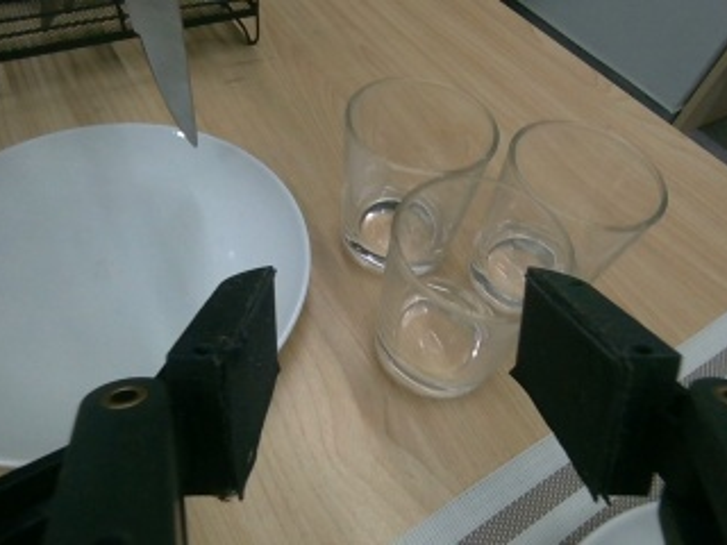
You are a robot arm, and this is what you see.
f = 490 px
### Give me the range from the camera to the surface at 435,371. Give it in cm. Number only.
21.7

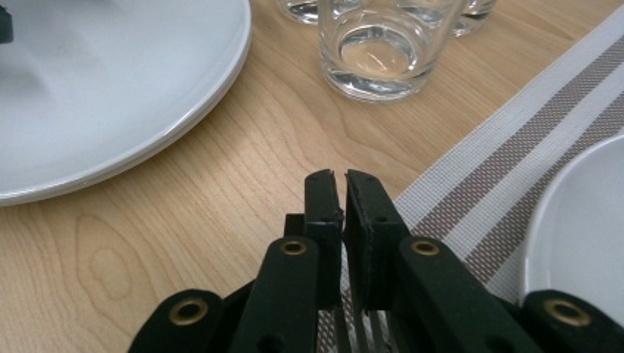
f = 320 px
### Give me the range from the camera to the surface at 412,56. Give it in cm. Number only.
16.5

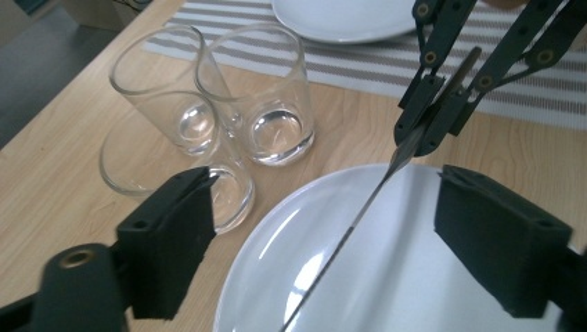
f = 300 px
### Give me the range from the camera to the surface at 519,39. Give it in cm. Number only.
12.7

